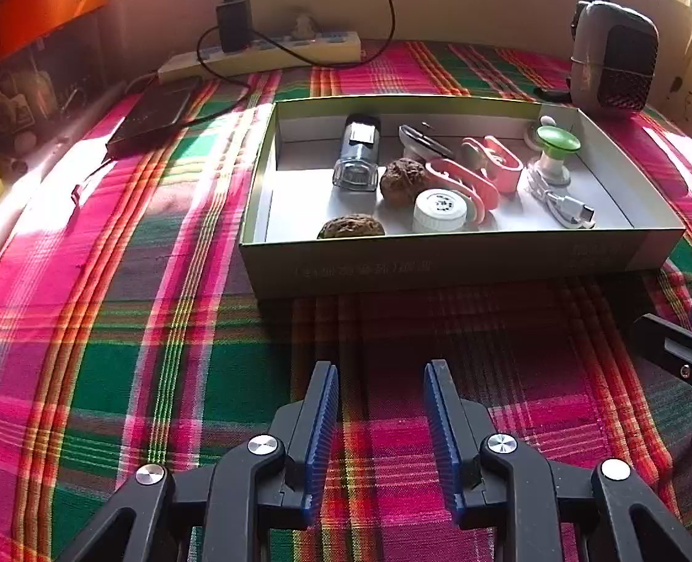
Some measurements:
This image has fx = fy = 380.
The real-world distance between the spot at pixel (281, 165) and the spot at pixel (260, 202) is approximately 6 cm.
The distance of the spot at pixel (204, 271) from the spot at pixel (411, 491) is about 15 cm.
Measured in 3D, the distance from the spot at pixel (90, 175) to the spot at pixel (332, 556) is 33 cm.
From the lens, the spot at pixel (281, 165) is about 25 cm away.
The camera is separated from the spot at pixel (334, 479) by 12 cm.
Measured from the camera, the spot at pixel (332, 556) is 11 cm away.
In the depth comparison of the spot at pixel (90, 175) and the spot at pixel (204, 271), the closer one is the spot at pixel (204, 271).
